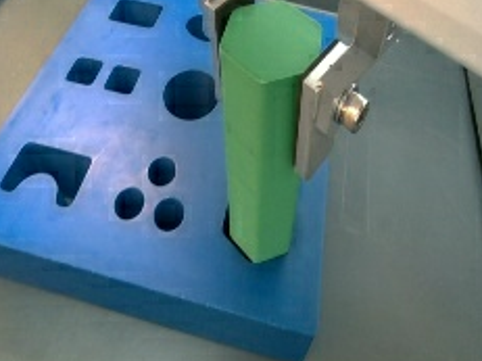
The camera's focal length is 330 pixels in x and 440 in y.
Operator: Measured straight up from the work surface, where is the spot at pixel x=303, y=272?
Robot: ~4.9 cm
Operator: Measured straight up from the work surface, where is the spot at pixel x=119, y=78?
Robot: ~4.2 cm
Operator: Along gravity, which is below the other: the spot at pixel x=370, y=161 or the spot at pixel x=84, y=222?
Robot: the spot at pixel x=370, y=161
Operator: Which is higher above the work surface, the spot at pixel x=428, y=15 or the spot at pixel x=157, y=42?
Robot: the spot at pixel x=428, y=15
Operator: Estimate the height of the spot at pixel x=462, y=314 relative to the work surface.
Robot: ~0.0 cm
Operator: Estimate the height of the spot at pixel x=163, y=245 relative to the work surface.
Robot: ~4.9 cm
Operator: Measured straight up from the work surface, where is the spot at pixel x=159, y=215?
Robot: ~4.2 cm
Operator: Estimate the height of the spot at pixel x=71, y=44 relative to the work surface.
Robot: ~4.8 cm
